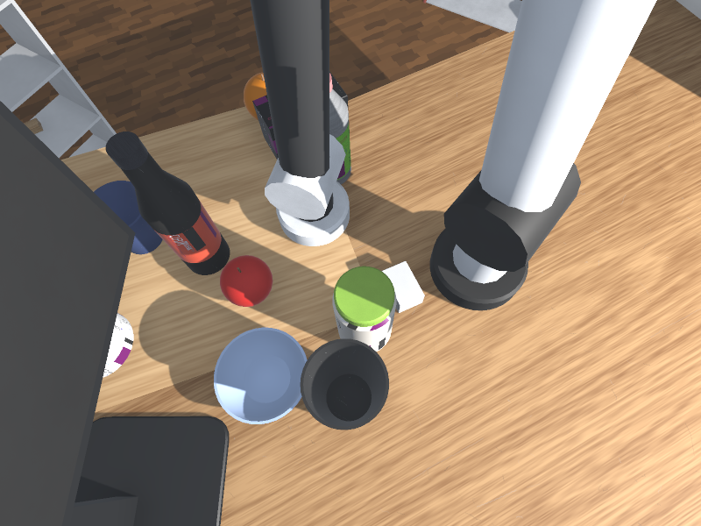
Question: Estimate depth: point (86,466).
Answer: 48.8 centimeters.

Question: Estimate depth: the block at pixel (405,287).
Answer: 54.2 centimeters.

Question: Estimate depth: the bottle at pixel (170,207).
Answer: 45.2 centimeters.

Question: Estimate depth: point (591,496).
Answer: 46.8 centimeters.

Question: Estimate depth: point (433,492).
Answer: 47.4 centimeters.

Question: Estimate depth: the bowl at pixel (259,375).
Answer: 52.7 centimeters.

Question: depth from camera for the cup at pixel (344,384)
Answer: 52.0 centimeters.

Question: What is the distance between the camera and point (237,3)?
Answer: 205.4 centimeters.

